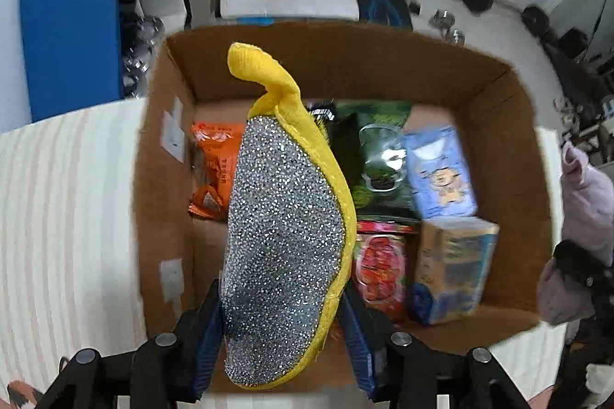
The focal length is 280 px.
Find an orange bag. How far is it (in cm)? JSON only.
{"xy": [219, 140], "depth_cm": 26.0}
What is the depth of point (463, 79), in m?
0.250
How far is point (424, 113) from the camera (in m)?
0.302
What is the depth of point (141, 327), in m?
0.263
